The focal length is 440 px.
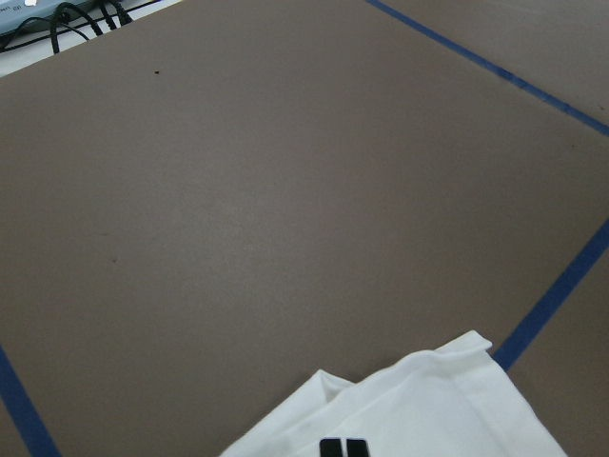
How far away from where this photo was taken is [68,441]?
0.662ft

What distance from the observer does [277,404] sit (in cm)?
21.3

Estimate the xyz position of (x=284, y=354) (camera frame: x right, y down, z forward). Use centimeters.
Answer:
(-1.1, 6.6, 22.7)

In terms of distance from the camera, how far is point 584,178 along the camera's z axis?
29.8cm

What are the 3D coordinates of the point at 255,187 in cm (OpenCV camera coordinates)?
(-3.3, -2.7, 29.2)

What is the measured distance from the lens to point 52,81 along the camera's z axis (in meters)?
0.352

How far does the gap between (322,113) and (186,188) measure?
0.119 metres

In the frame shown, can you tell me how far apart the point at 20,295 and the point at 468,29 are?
409mm

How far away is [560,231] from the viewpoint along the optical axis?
0.894 ft

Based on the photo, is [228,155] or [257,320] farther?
[228,155]

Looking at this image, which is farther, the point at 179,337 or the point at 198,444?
the point at 179,337

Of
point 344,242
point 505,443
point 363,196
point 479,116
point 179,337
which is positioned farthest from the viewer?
point 479,116

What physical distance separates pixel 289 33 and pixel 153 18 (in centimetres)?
12.8

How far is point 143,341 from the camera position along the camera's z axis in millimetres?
230

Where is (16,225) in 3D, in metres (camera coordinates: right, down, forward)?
(-0.179, -0.001, 0.271)

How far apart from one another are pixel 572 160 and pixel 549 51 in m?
0.132

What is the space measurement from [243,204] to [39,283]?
12.5cm

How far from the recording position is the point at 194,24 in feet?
1.318

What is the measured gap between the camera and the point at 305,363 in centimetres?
22.4

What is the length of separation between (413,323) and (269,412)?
88 millimetres

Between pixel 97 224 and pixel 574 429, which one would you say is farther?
pixel 97 224

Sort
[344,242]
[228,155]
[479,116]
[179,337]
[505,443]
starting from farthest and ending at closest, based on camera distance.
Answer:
1. [479,116]
2. [228,155]
3. [344,242]
4. [179,337]
5. [505,443]

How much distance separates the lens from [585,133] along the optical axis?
12.76 inches
